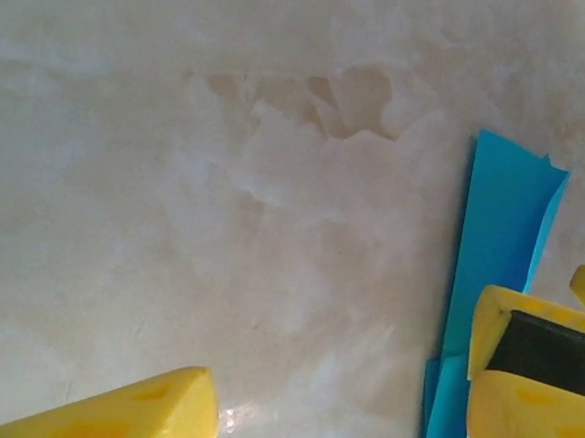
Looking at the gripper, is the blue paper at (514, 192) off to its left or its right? right
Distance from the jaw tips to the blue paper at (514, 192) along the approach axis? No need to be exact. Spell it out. one hundred fifty-seven millimetres
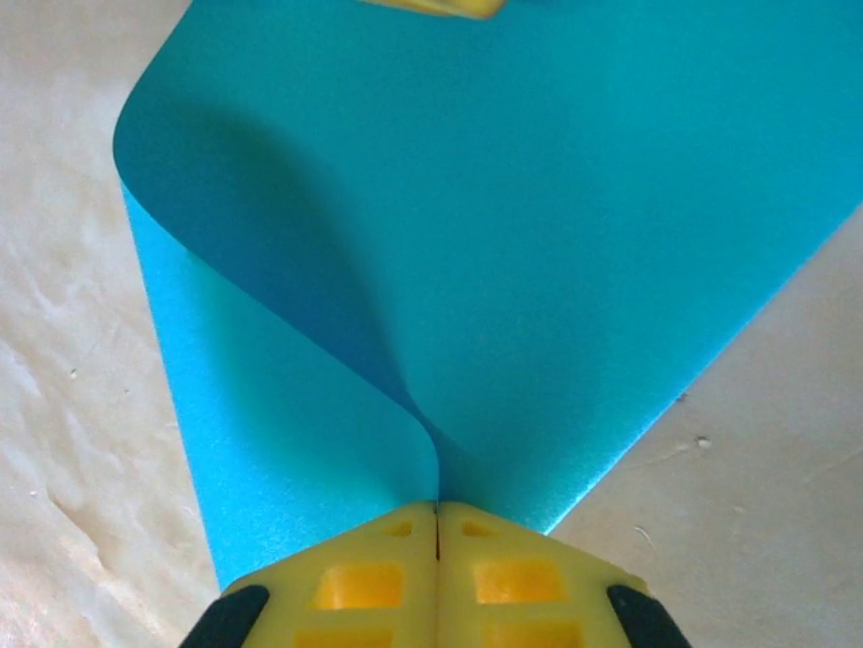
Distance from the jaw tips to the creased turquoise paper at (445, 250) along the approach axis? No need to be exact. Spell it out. eleven millimetres
